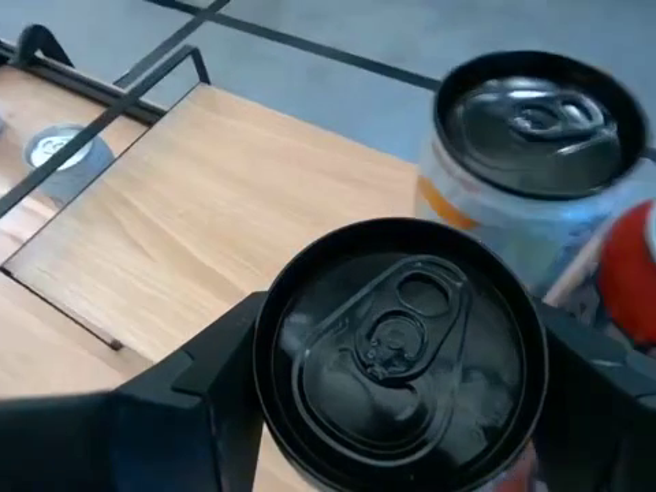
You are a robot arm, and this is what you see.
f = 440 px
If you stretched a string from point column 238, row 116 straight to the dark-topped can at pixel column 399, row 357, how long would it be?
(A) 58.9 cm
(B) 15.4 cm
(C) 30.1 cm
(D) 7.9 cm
(C) 30.1 cm

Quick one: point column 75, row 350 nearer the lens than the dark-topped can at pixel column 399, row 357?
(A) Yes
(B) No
(B) No

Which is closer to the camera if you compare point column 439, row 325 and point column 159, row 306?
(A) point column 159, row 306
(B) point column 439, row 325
(B) point column 439, row 325

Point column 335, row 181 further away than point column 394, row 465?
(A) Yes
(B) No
(A) Yes

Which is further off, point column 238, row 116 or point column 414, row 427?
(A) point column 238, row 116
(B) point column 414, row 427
(A) point column 238, row 116

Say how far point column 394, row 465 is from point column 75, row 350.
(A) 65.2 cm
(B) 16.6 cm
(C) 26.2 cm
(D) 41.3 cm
(D) 41.3 cm

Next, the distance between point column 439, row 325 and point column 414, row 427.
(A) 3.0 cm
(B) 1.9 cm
(B) 1.9 cm

